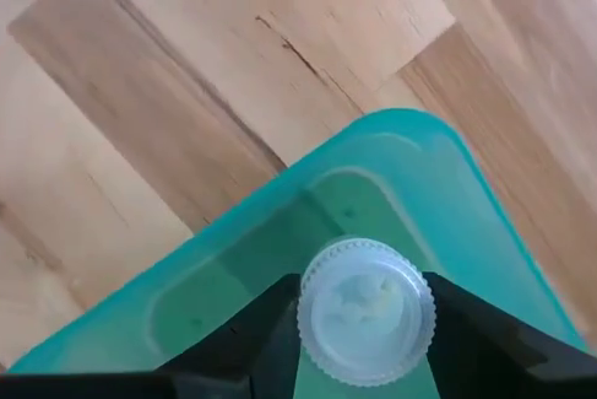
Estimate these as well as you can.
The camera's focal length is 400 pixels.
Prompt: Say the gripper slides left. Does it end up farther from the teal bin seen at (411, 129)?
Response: yes

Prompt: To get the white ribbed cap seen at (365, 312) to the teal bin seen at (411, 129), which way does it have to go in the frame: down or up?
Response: up

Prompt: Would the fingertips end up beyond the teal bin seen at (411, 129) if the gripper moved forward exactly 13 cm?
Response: yes

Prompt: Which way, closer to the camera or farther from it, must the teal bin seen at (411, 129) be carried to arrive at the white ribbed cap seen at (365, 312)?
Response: closer

